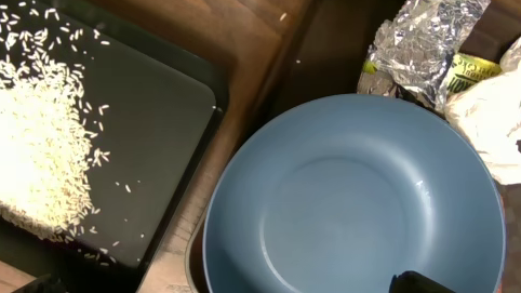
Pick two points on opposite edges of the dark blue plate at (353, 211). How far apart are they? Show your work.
Actual size ≈ 19.8 cm
Opposite edges: (204, 228), (505, 228)
Apparent size = 505 - 204 = 301 px
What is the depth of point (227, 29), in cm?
27.2
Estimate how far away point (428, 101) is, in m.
0.26
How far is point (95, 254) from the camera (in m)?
0.28
